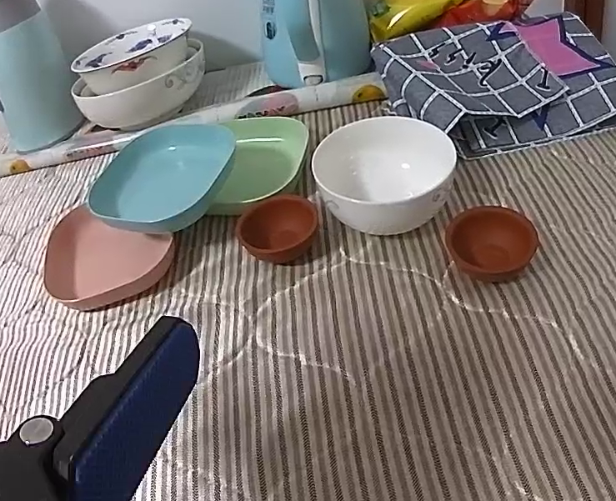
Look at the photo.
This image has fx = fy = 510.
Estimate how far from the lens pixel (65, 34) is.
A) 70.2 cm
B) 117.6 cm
A)
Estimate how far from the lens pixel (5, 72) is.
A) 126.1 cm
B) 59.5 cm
B)
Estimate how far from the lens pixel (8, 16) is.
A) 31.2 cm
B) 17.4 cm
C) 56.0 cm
C)
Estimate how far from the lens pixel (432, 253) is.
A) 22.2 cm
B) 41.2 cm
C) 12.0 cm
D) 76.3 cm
B)
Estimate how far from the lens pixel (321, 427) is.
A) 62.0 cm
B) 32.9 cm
B)
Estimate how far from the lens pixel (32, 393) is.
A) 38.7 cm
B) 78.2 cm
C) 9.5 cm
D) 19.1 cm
A)
